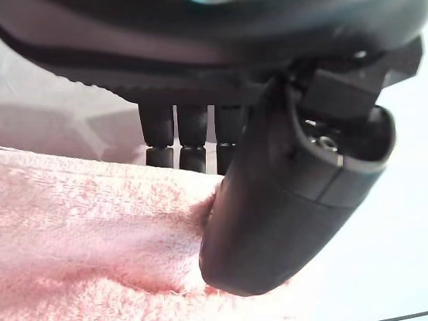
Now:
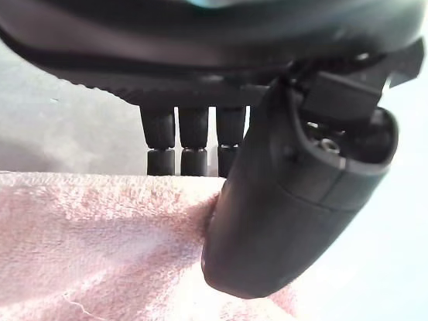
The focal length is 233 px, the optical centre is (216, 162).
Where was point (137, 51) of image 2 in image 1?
on the gripper
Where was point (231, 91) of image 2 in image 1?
on the gripper
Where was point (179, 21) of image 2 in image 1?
on the gripper
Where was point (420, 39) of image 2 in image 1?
on the gripper
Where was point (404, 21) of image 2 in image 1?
on the gripper
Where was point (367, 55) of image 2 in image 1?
on the gripper
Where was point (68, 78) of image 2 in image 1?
on the gripper
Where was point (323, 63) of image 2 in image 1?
on the gripper
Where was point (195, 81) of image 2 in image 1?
on the gripper
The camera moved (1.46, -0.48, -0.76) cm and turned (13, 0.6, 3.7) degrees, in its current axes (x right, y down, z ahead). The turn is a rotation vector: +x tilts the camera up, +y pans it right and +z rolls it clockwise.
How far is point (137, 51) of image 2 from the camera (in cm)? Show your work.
Match in image 1: it moves with the camera, so can't triangulate
Estimated depth: about 5.0 cm
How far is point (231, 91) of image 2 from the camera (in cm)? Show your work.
Match in image 1: it moves with the camera, so can't triangulate
Estimated depth: about 7.8 cm
